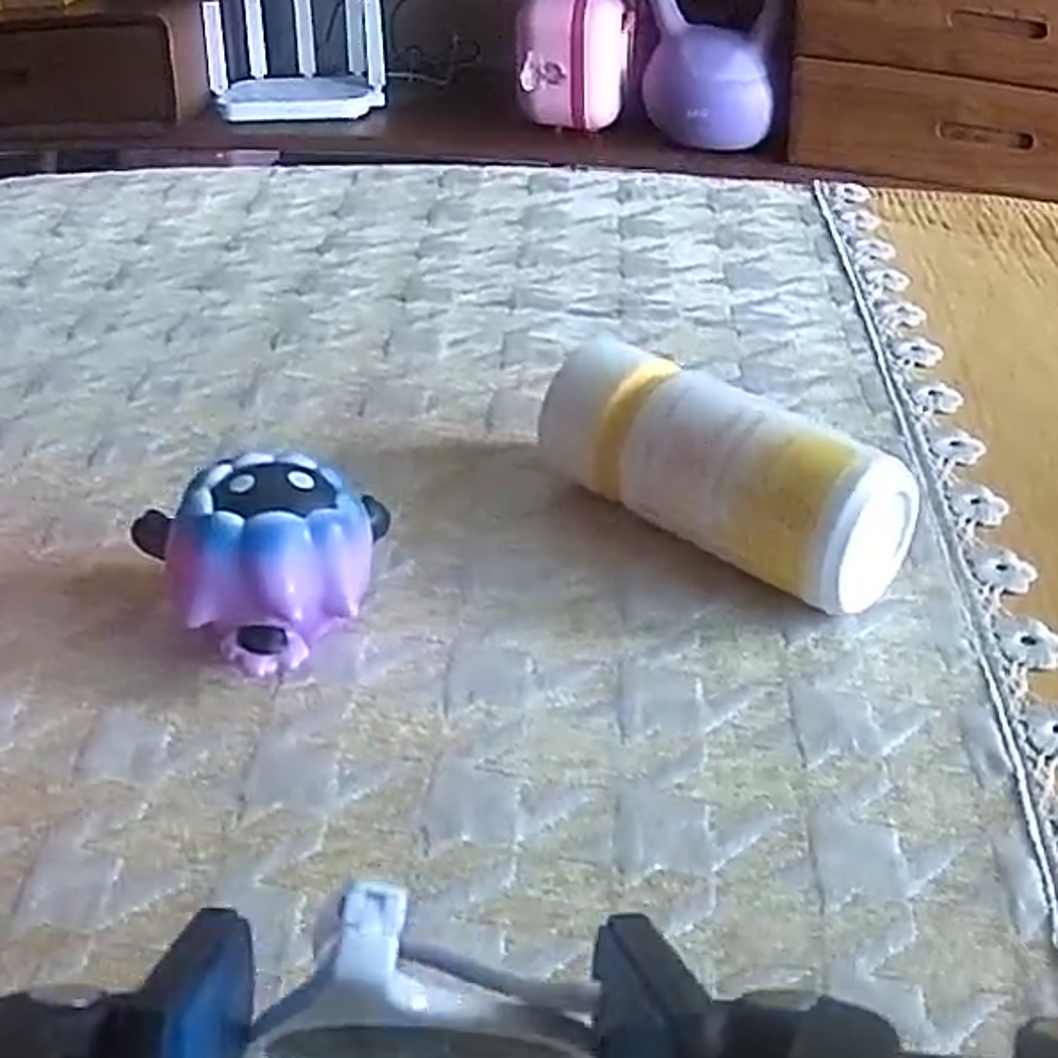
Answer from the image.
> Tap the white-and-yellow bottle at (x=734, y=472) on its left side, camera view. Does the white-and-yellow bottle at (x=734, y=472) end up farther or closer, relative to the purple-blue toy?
Farther.
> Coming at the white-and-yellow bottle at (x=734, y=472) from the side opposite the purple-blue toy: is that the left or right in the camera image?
Right.
